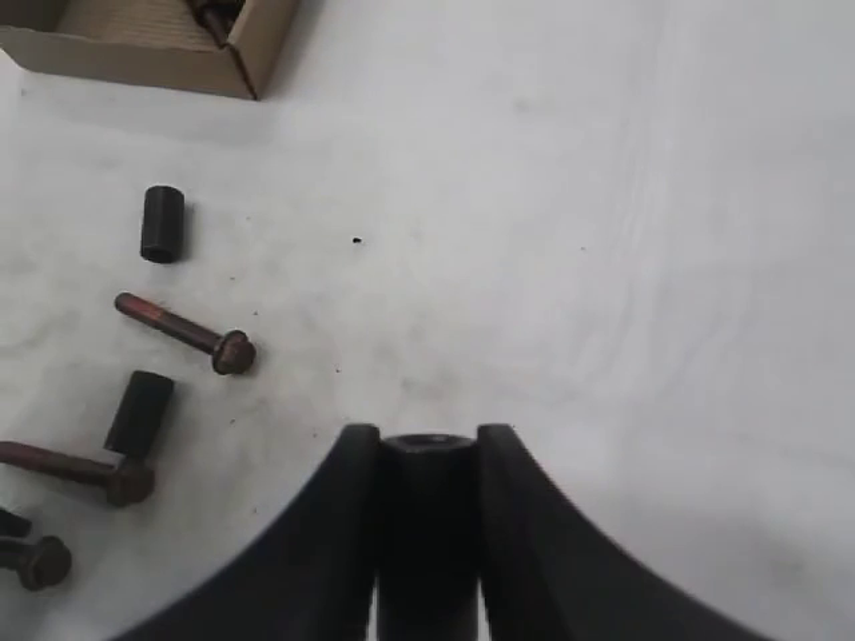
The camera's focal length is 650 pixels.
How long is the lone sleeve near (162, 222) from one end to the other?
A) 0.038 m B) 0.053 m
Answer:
A
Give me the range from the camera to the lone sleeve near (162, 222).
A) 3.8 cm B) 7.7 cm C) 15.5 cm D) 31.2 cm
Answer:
D
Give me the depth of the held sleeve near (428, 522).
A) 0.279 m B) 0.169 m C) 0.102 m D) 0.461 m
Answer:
C
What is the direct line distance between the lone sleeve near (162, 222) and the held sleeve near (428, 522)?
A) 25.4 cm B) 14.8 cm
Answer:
A
